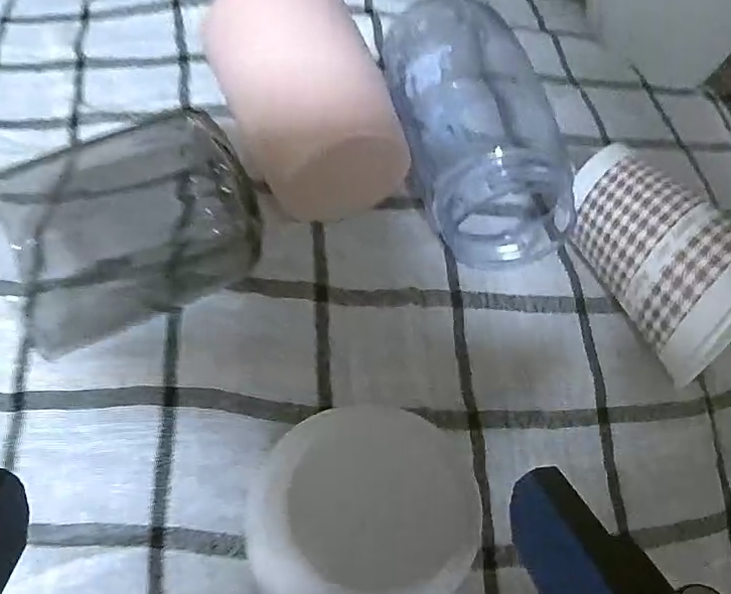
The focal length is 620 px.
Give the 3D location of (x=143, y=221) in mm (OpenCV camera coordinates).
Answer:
(-74, -25, 196)

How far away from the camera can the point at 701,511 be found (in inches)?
8.67

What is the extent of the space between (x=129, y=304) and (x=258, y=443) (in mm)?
69

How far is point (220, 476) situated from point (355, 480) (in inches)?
2.96

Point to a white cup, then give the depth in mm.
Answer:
[362,518], 144 mm

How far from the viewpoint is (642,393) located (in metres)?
0.246

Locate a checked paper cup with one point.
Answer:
(674, 257)

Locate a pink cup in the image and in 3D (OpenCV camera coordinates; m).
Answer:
(305,90), at (-0.022, -0.081, 0.231)

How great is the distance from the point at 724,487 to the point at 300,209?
8.63 inches

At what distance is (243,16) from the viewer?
0.247 meters

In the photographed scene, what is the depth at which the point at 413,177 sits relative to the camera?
260mm

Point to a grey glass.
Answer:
(131, 227)

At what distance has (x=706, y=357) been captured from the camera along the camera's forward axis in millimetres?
214

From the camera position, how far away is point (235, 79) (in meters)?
0.248

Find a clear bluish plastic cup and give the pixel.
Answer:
[477,136]

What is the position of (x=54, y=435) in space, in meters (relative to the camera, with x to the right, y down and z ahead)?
(-0.112, 0.051, 0.201)

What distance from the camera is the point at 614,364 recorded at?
25.1 cm

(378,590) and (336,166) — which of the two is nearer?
(378,590)

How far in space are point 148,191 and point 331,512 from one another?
12.4 cm

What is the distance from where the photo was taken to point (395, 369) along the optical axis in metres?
0.236

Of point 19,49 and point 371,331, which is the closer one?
point 371,331
